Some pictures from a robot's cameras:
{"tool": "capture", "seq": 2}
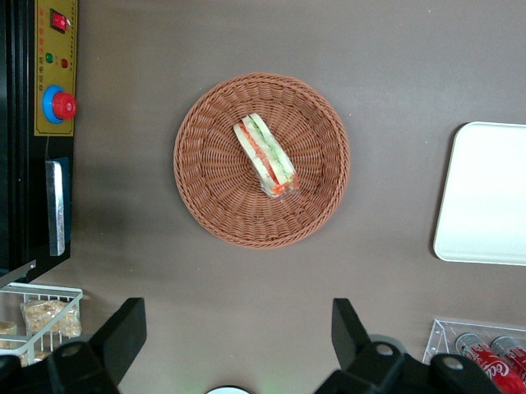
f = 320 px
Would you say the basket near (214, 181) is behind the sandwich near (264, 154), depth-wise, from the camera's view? Yes
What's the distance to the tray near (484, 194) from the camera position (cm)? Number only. 59.3
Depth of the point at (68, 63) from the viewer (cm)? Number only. 51.3
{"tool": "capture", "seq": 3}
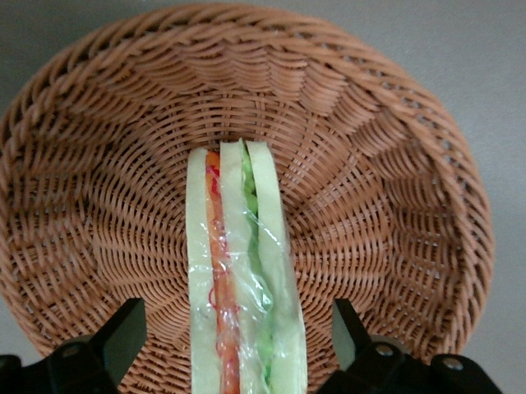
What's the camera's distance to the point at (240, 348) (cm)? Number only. 14.7
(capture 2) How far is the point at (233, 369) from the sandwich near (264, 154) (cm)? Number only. 48.1
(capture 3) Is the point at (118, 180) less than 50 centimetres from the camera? Yes
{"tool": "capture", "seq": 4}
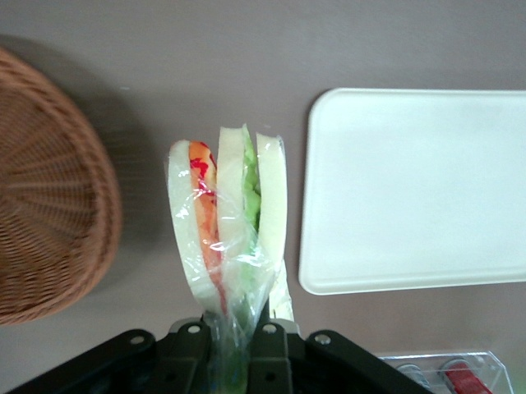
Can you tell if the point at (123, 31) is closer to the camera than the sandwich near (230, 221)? No
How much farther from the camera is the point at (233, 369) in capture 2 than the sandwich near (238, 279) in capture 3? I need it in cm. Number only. 53.3
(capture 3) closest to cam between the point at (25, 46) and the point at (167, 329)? point at (25, 46)
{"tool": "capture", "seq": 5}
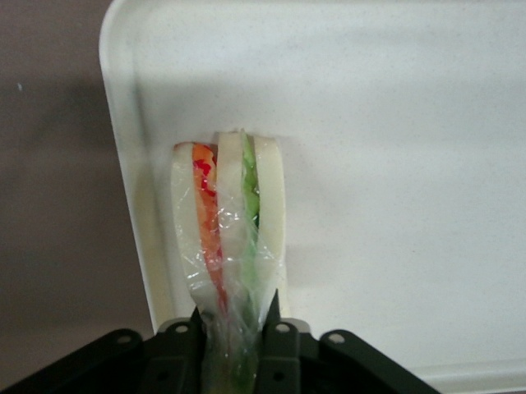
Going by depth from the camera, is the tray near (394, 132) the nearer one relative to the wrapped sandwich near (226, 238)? No
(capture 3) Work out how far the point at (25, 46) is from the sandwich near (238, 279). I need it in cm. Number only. 19.3
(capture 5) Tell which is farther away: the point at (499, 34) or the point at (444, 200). point at (444, 200)
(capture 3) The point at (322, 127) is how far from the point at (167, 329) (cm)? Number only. 19.5
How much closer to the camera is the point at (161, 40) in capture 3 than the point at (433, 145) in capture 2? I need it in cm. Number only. 43.4
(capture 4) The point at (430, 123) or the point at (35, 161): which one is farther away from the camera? point at (430, 123)
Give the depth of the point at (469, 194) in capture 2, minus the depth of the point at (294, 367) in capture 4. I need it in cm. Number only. 48.6
